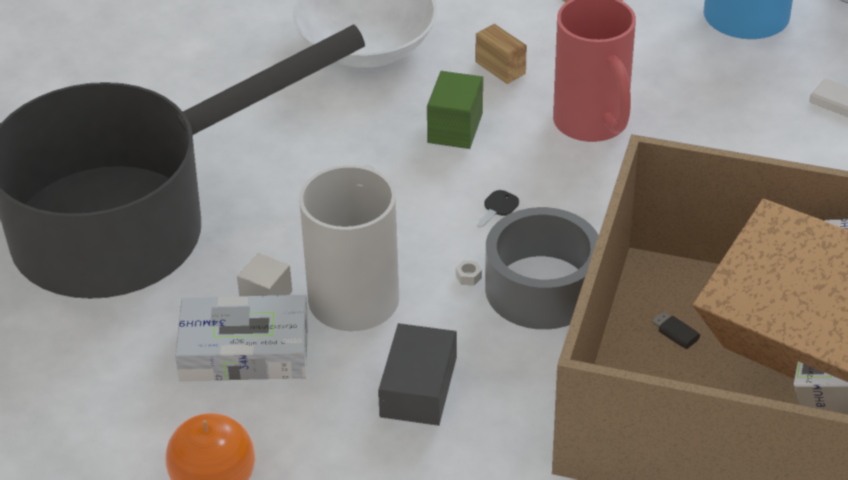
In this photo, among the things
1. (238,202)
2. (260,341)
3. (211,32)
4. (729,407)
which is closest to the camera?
(729,407)

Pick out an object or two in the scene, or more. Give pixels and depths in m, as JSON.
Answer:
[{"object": "mug", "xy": [593, 68], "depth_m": 1.549}, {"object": "key", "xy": [498, 205], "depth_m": 1.542}]

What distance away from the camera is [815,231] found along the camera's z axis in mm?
1306

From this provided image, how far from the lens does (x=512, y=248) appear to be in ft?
4.86

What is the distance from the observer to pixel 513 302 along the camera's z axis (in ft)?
4.68

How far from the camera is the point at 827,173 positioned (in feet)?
4.55

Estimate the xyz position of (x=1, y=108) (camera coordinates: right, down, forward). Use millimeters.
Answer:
(-392, -122, 1656)

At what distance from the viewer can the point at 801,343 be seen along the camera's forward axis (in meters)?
1.26

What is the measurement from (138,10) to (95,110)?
24.8 cm

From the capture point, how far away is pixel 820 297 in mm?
1275

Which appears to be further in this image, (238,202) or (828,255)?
(238,202)

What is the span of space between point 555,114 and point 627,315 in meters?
0.25

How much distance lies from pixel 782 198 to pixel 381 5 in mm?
499

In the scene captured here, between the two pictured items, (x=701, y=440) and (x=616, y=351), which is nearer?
(x=701, y=440)

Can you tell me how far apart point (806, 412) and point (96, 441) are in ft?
1.75

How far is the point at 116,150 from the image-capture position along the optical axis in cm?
157.5

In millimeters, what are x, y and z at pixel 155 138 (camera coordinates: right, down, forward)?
(-234, -88, 1552)

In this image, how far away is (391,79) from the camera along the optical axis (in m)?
1.68
